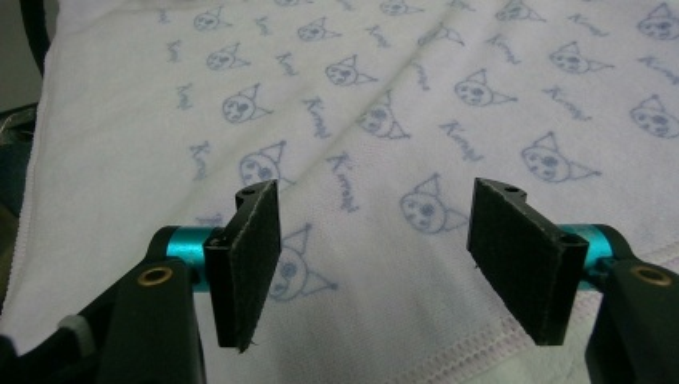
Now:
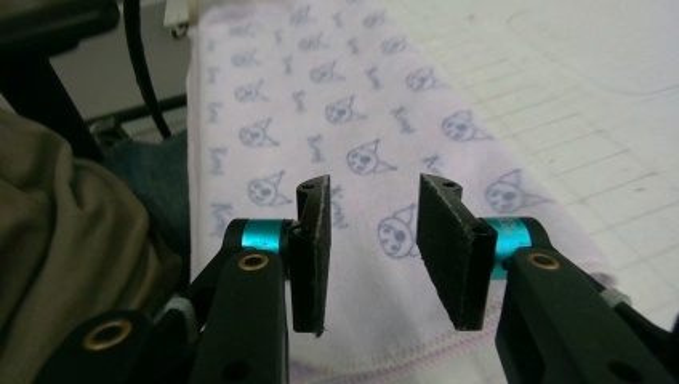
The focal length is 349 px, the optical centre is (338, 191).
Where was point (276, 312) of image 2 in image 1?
on the gripper
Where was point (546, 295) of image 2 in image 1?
on the gripper
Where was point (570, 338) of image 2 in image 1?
on the gripper
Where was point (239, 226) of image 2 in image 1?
on the gripper
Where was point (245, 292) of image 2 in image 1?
on the gripper
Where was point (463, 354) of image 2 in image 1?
out of view
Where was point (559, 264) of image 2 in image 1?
on the gripper
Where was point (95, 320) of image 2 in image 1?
on the gripper
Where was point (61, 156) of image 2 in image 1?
out of view
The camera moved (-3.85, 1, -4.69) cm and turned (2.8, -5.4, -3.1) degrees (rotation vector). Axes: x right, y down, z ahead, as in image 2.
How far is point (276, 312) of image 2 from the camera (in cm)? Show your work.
In image 1: it moves with the camera, so can't triangulate
Depth: about 5.7 cm
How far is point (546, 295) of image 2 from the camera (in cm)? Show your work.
In image 1: it moves with the camera, so can't triangulate
Depth: about 5.9 cm
